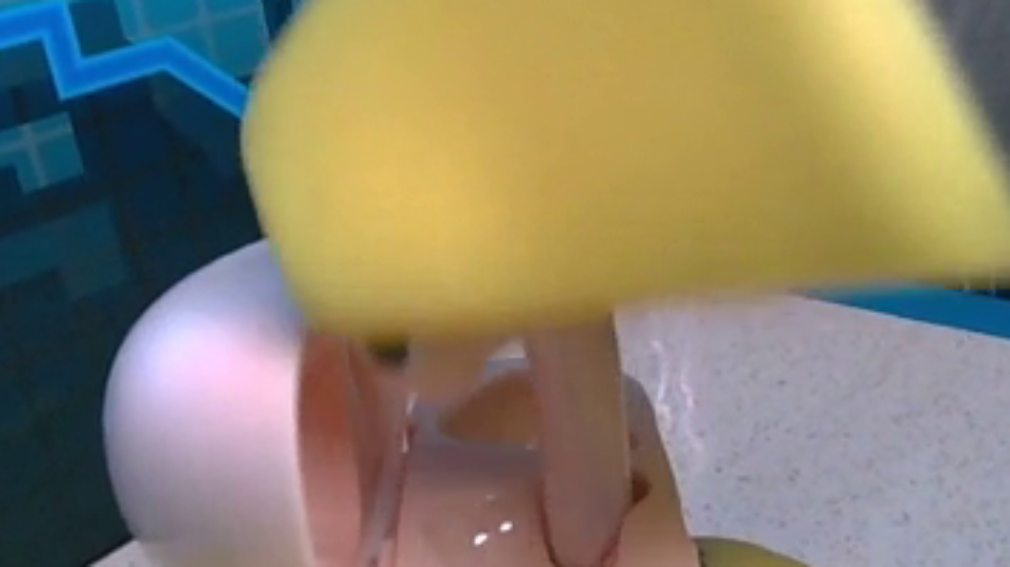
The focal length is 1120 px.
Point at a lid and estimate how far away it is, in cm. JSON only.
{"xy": [256, 428], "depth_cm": 6.2}
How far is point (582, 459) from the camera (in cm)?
6.8
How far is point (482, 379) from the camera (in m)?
0.086
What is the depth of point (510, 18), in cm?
5.2
